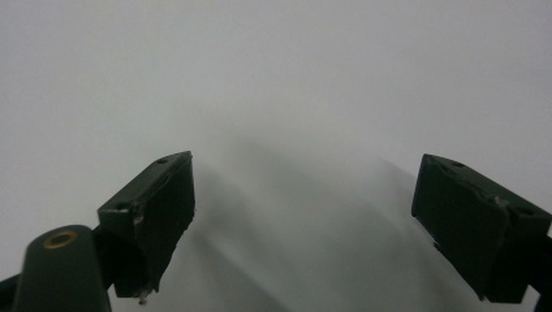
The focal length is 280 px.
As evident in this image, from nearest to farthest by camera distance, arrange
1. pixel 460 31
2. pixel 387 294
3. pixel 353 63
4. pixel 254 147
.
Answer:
1. pixel 387 294
2. pixel 254 147
3. pixel 353 63
4. pixel 460 31

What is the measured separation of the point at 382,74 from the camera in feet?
0.540

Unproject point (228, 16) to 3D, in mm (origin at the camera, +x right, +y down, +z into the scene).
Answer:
(-31, -94, 187)

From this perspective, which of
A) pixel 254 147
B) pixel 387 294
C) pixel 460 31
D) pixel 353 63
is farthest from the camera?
pixel 460 31

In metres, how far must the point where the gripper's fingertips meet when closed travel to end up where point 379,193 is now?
0.042

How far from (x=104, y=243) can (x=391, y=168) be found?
11.8 centimetres

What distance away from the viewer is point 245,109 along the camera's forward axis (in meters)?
0.147

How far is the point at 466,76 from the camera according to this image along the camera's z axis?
0.550ft

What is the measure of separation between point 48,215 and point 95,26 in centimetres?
12.1

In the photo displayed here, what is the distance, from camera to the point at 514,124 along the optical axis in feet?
0.498

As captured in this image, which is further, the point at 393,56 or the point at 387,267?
the point at 393,56

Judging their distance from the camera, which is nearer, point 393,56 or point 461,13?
point 393,56

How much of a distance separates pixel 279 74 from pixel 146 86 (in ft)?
0.240

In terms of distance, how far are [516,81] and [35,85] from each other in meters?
0.272

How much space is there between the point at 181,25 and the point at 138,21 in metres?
0.028

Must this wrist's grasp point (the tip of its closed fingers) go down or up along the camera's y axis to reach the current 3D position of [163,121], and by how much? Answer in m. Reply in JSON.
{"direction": "up", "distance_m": 0.026}

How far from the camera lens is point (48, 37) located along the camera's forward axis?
0.169 meters

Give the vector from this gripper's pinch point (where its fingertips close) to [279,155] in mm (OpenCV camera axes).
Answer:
(-7, -9, 23)

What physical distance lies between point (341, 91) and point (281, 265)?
0.317ft

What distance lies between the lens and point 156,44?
0.169 m

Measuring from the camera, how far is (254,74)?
0.160m

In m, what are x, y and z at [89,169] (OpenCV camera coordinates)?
(-0.086, 0.006, 0.130)

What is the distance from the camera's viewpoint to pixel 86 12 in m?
0.182

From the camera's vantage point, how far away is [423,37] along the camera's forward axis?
0.604 ft

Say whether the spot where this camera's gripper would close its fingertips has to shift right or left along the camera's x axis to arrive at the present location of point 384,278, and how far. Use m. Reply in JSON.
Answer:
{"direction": "right", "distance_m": 0.035}

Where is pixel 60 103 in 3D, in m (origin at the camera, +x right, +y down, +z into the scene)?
(-0.111, -0.028, 0.145)

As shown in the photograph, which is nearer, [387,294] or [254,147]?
[387,294]
